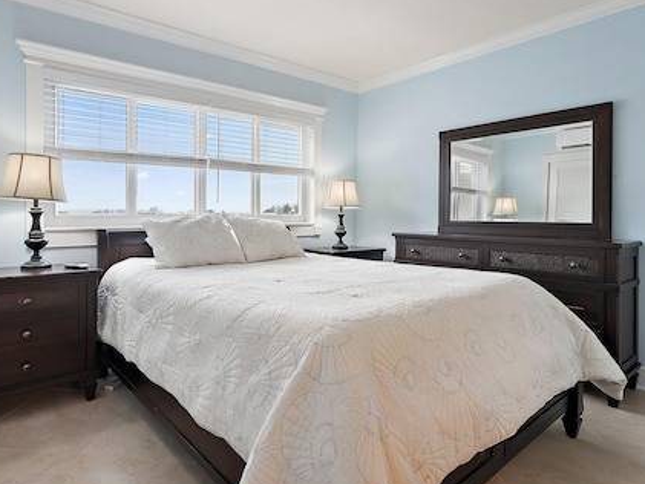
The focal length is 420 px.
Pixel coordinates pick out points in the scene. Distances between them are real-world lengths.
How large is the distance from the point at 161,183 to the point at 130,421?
176 cm

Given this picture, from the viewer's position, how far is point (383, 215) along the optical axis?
4476mm

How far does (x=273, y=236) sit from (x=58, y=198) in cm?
137

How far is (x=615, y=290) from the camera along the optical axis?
2655 millimetres

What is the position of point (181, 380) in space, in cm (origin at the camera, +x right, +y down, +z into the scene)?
(-55, 53, 164)

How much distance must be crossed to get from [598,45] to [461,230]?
5.35ft

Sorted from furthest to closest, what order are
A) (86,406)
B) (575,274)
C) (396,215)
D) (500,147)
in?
(396,215), (500,147), (575,274), (86,406)

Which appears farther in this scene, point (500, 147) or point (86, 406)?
point (500, 147)

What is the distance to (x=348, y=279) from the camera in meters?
2.12

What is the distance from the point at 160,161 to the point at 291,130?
1.42m

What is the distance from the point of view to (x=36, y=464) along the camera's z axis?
5.95ft

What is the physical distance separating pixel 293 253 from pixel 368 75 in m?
2.31

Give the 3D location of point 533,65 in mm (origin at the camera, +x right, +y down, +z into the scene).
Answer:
(1618, -1371, 3306)

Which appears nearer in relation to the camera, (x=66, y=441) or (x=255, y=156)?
(x=66, y=441)

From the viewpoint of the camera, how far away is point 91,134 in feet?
9.47

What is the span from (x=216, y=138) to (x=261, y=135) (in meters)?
0.48

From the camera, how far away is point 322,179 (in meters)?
4.38

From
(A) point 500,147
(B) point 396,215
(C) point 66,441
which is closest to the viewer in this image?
(C) point 66,441

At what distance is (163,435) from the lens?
210cm

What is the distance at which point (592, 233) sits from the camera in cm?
304

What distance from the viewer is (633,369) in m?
2.86

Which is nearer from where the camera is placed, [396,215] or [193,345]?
[193,345]

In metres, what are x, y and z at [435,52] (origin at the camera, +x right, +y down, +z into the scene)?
(0.99, -1.68, 3.74)
